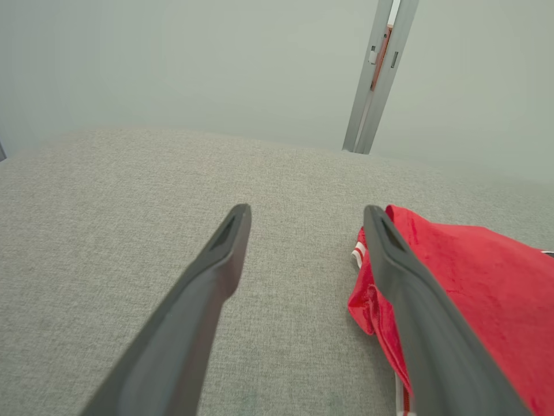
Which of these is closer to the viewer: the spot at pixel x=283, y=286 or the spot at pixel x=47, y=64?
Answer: The spot at pixel x=283, y=286
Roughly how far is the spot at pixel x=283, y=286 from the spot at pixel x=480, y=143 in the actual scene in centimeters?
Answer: Roughly 78.2 cm
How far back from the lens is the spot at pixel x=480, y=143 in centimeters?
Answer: Roughly 71.8 cm
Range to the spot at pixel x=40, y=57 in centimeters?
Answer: Roughly 67.7 cm
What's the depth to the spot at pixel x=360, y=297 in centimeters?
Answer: Roughly 19.6 cm
